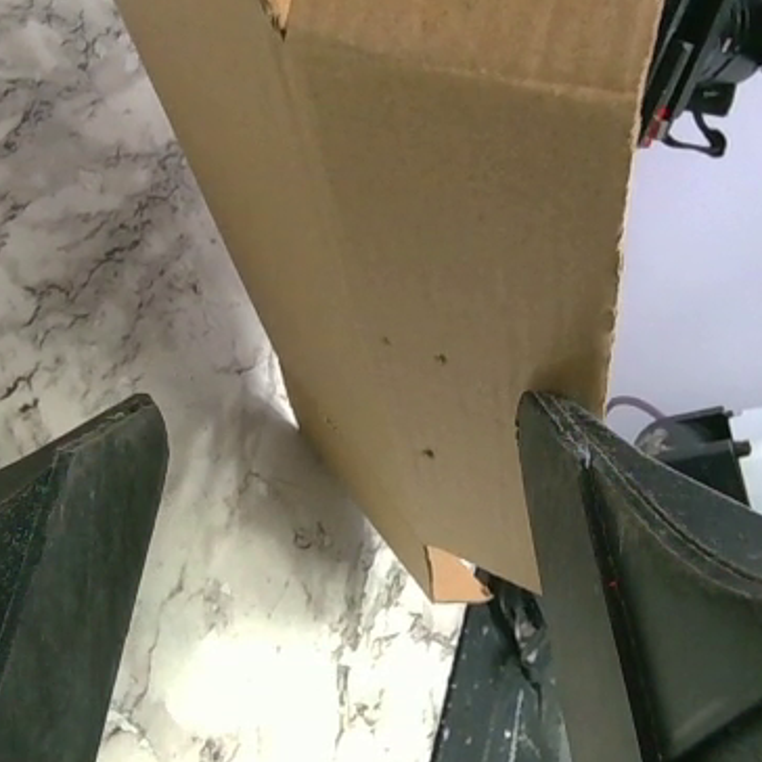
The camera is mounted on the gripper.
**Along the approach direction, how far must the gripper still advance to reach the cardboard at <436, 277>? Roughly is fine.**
1 centimetre

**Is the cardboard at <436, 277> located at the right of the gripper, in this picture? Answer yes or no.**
Yes

